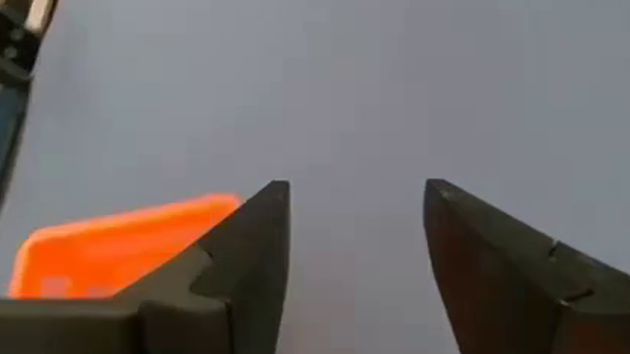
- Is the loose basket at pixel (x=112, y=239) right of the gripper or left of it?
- The answer is left.
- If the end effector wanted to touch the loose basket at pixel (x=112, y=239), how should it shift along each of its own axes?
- Move the gripper 11.1 cm to the left, 9.1 cm down and 11.4 cm forward.
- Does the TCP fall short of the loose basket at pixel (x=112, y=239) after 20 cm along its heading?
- No.
